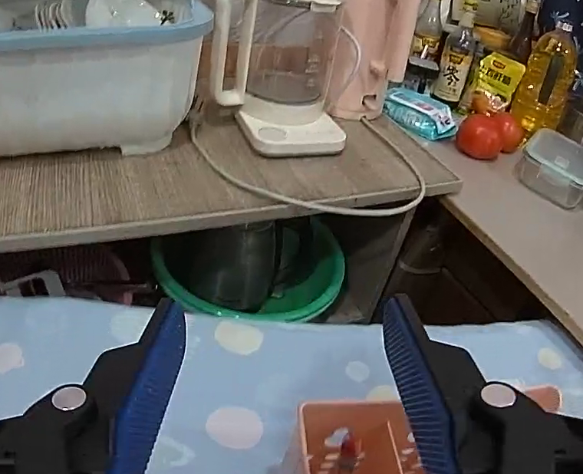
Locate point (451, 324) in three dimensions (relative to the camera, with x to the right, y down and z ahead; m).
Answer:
(0.315, 0.177, 0.889)

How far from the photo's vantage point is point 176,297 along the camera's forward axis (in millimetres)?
722

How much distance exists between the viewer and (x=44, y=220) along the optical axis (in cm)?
45.1

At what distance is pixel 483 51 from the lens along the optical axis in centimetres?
91.7

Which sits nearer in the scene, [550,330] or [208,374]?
[208,374]

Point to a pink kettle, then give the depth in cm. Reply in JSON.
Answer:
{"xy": [377, 36], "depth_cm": 67.8}

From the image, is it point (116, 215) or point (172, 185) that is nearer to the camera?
point (116, 215)

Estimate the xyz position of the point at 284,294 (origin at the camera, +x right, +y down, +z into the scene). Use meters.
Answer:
(-0.012, 0.106, 0.869)

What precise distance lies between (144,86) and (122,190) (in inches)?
4.81

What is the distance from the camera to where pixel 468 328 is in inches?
21.21

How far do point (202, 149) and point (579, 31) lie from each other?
1004mm

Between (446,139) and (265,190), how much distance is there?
1.474 feet

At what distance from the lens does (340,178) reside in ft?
2.039

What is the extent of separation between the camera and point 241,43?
1.953 ft

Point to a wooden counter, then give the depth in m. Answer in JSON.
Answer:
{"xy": [96, 198], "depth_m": 0.497}

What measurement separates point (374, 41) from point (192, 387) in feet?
1.847

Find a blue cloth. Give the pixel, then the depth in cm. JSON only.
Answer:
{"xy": [249, 375], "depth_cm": 43.3}

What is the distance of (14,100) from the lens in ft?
1.428

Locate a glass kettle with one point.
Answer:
(288, 68)

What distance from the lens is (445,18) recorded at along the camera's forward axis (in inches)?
37.56

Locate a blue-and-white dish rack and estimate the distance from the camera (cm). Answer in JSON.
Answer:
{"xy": [43, 83], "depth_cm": 43.7}

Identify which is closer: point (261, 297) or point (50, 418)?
point (50, 418)
